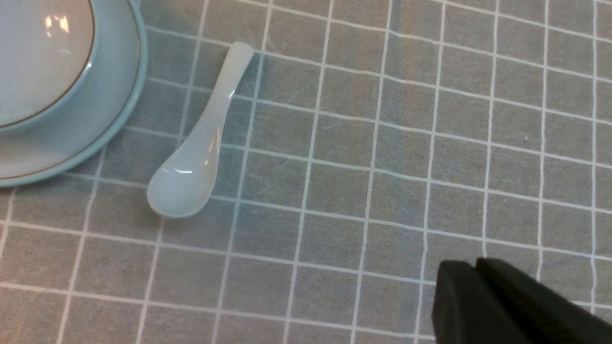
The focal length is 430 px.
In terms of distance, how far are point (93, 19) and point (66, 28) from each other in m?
0.02

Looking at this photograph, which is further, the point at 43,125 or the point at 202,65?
the point at 202,65

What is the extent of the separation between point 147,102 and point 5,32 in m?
0.09

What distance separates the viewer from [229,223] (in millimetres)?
310

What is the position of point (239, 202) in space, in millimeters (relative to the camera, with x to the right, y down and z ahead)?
(-54, 16, 314)

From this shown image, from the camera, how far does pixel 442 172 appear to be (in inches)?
13.61

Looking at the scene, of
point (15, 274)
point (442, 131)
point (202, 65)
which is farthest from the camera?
point (442, 131)

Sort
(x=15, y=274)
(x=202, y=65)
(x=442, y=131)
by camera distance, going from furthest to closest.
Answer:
(x=442, y=131) → (x=202, y=65) → (x=15, y=274)

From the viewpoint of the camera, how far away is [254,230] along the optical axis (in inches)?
12.28

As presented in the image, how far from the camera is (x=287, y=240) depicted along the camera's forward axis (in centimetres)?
31.5

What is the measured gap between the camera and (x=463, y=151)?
352mm

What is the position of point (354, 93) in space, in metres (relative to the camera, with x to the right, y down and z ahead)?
(0.032, -0.068, 0.344)

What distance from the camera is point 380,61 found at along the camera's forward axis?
1.158 ft

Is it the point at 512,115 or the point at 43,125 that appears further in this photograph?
the point at 512,115

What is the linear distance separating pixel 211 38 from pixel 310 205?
0.15 m

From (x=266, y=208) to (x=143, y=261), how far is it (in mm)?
90

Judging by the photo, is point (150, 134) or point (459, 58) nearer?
point (150, 134)

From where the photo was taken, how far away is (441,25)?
369 mm

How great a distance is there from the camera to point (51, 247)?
0.29m

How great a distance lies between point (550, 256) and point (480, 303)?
0.31m

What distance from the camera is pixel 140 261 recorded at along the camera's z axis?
0.30 metres

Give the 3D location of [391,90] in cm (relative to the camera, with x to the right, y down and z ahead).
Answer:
(6.2, -7.3, 35.0)

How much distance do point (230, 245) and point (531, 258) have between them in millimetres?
236
